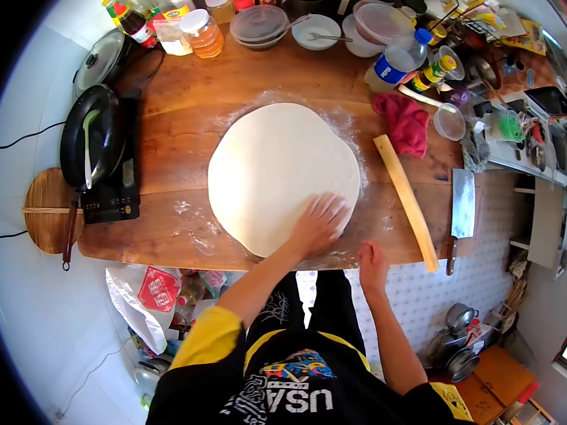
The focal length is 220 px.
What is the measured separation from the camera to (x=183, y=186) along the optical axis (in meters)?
0.532

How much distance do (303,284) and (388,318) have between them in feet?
3.157

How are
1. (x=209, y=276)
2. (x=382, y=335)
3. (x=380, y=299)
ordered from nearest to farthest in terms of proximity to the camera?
(x=382, y=335), (x=380, y=299), (x=209, y=276)

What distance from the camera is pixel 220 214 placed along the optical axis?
53.7cm

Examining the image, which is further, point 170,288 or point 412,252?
point 170,288

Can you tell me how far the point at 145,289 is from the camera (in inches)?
29.15

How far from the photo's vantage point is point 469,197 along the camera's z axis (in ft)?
1.664

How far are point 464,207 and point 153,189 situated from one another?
3.054ft

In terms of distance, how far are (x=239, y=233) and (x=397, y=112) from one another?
51.3cm

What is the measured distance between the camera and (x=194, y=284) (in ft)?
3.651

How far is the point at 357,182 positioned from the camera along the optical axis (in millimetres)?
516

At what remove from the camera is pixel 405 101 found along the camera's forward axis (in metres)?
0.466

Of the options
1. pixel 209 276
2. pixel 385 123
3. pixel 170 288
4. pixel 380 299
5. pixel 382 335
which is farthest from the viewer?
pixel 209 276

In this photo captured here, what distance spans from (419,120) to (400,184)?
20.8 centimetres

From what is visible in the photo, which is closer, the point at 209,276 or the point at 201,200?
the point at 201,200

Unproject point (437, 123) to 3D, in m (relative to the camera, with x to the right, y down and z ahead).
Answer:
(0.419, -0.256, 0.459)

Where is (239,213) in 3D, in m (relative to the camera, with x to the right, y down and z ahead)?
(-0.109, 0.002, 0.529)

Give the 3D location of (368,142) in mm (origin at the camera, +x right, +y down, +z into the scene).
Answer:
(208, -179, 498)

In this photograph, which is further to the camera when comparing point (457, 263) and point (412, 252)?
point (457, 263)

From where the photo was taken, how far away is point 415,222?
1.626 ft

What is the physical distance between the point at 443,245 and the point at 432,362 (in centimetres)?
164.6

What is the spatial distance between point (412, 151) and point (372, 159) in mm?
114

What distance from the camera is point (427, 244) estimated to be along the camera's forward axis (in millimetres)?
498
